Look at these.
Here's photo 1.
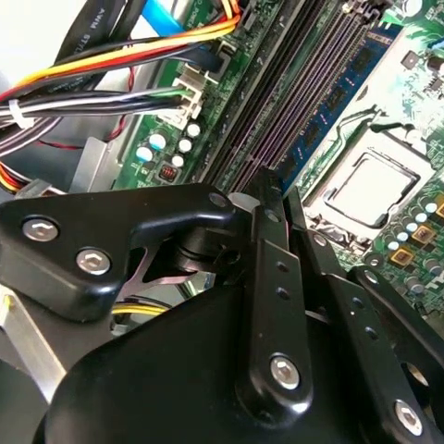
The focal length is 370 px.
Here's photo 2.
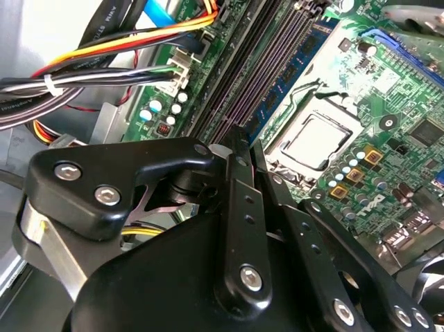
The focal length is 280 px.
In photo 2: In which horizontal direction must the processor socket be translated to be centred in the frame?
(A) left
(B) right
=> (A)
